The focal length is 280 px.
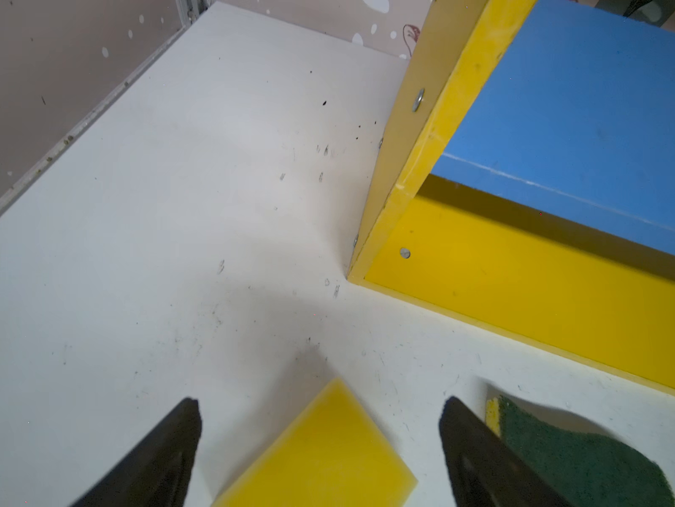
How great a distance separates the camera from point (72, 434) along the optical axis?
0.550 feet

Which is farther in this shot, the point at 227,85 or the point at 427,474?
the point at 227,85

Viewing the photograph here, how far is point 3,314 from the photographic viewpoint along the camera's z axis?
0.19 m

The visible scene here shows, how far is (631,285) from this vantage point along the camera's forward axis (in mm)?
288

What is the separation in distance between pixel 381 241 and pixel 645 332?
0.26 meters

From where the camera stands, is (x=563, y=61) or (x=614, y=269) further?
(x=614, y=269)

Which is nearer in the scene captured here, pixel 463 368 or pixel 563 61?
pixel 563 61

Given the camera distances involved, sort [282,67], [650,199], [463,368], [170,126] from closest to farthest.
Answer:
[650,199]
[463,368]
[170,126]
[282,67]

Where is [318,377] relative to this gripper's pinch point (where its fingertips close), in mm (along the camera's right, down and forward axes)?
(-8, 36, 115)

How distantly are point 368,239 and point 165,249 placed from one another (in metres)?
0.17

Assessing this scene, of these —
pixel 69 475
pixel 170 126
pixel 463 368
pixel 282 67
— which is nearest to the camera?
pixel 69 475

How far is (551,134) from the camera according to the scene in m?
0.14

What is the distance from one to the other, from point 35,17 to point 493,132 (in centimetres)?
42.0

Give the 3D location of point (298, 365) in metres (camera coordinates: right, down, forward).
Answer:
(-0.029, 0.077, 0.211)

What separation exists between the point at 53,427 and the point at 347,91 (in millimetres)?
406

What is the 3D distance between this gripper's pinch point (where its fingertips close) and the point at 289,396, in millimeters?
118

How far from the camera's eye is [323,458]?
0.17 m

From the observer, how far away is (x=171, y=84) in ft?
1.04

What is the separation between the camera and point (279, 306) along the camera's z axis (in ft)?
0.74

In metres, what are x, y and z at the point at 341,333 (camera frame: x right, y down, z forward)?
(0.002, 0.059, 0.227)

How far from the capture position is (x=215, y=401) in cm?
19.1

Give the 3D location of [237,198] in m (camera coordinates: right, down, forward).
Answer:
(-0.096, -0.049, 0.263)

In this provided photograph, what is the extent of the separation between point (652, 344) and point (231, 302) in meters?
0.36

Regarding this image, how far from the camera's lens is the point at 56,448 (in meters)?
0.16

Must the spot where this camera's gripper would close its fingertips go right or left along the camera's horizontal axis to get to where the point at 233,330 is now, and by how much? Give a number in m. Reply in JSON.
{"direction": "left", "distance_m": 0.073}

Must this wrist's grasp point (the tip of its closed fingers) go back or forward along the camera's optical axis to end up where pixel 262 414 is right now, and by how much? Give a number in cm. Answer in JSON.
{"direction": "forward", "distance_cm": 9.7}

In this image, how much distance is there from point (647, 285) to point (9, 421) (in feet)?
1.69
